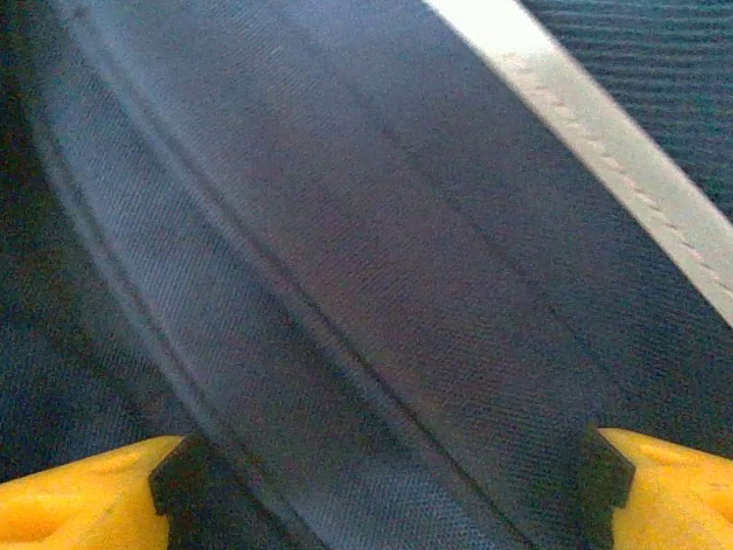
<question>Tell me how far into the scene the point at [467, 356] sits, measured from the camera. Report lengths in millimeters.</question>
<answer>98 millimeters</answer>
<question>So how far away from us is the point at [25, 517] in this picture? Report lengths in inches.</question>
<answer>2.9 inches</answer>
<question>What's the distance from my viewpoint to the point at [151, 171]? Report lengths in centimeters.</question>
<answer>10.7 centimeters</answer>
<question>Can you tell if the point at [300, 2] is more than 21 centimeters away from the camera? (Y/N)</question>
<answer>N</answer>
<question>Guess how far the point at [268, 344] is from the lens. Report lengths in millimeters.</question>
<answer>106 millimeters</answer>
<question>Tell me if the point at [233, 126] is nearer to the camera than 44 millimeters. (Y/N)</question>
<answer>N</answer>
